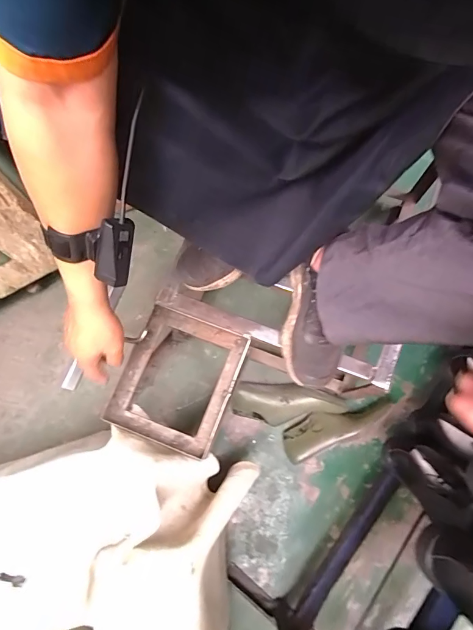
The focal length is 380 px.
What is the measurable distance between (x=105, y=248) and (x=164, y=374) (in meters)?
0.570

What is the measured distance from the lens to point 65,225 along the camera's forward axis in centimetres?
38.1

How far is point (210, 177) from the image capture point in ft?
1.605

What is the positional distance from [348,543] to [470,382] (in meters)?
0.631

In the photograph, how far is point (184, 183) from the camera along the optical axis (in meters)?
0.486

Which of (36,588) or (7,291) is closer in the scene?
(36,588)

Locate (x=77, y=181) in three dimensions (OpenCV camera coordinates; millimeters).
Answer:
(-149, -125, 353)

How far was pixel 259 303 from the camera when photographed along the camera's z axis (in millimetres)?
945

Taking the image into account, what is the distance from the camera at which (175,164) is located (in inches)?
17.98

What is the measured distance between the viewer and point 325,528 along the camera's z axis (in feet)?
2.740

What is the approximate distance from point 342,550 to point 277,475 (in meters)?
0.195

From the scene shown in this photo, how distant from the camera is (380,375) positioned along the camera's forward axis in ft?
2.070

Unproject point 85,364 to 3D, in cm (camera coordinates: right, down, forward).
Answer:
(-20.9, 6.9, 52.0)

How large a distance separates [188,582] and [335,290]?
1.469ft

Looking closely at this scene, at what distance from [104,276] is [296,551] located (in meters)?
0.756

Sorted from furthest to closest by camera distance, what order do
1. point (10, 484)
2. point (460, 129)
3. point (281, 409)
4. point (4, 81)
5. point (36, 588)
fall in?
1. point (281, 409)
2. point (10, 484)
3. point (36, 588)
4. point (460, 129)
5. point (4, 81)

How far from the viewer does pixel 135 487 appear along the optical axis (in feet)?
1.816

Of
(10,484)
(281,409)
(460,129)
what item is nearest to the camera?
(460,129)

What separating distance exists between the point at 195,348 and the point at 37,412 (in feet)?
1.329

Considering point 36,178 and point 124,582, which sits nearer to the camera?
point 36,178

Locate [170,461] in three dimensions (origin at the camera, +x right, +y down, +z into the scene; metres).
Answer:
(-0.102, 0.227, 0.582)

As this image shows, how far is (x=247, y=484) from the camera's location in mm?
664

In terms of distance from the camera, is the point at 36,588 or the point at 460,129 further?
the point at 36,588
